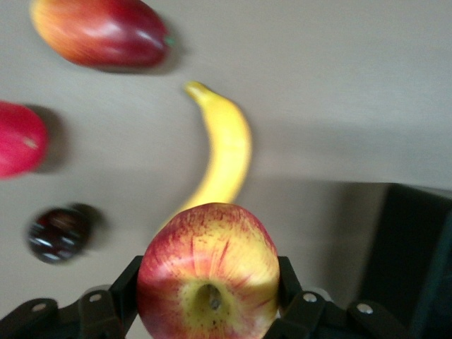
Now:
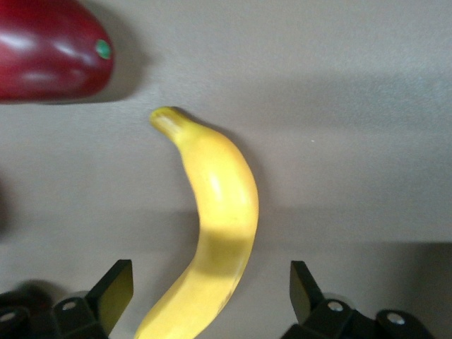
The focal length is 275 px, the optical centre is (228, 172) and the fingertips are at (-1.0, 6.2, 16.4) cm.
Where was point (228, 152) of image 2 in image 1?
[234, 110]
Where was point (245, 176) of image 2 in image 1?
[244, 128]
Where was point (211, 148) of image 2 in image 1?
[224, 107]
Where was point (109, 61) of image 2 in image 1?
[169, 47]
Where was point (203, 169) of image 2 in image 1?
[219, 118]
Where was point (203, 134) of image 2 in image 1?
[219, 98]
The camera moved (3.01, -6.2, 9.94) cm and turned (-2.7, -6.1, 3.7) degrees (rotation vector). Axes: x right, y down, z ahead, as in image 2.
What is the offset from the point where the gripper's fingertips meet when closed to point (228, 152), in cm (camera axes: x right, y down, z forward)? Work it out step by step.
Same point in image 1: (234, 110)
Lens distortion: small
With the camera's turn undone = (234, 110) rotated by (2.7, 6.1, -3.7) degrees = (259, 94)
Disparity in y = 94 − 152 = -58 px
Pixels from centre = 94 − 172 = -78 px
Depth = (focal length × move down − pixels from centre × move ahead) / disparity = (275 × (-6.2) − (-78) × 9.94) / (-58) = (-1705 − (-775.32)) / (-58) = -929.68 / (-58) = 16.0 cm
Right of the camera = (x − centre x) × depth / focal length = (228 − 228) × 16.0 / 275 = 0.0 cm
Down from the camera = (y − centre y) × depth / focal length = (152 − 172) × 16.0 / 275 = -1.2 cm
From the fingertips = (right, down, depth) − fingertips = (0.0, -1.2, 16.0) − (-1.0, 6.2, 16.4) = (1.0, -7.4, -0.4) cm
Is that point where the fingertips would close? no
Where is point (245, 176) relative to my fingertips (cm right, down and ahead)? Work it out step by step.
Same point in image 1: (244, 128)
Lens distortion: small
With the camera's turn undone = (244, 128) rotated by (2.7, 6.1, -3.7) degrees = (271, 112)
Disparity in y = 112 − 176 = -64 px
Pixels from centre = 112 − 172 = -60 px
Depth = (focal length × move down − pixels from centre × move ahead) / disparity = (275 × (-6.2) − (-60) × 9.94) / (-64) = (-1705 − (-596.4)) / (-64) = -1108.6 / (-64) = 17.3 cm
Right of the camera = (x − centre x) × depth / focal length = (245 − 228) × 17.3 / 275 = 1.1 cm
Down from the camera = (y − centre y) × depth / focal length = (176 − 172) × 17.3 / 275 = 0.3 cm
From the fingertips = (right, down, depth) − fingertips = (1.1, 0.3, 17.3) − (-1.0, 6.2, 16.4) = (2.1, -5.9, 0.9) cm
Is that point where the fingertips would close? no
